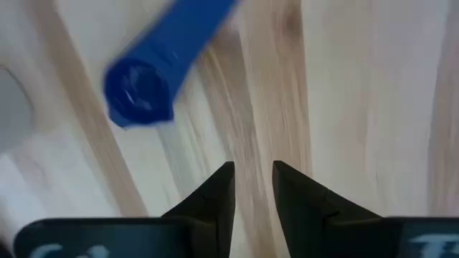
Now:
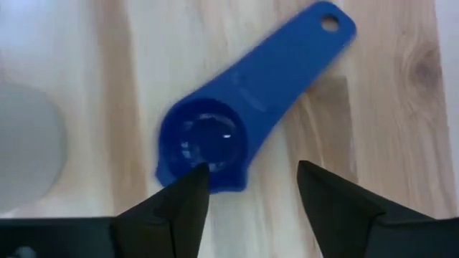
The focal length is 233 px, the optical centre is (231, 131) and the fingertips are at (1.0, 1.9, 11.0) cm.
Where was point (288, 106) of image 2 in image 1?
[197, 53]
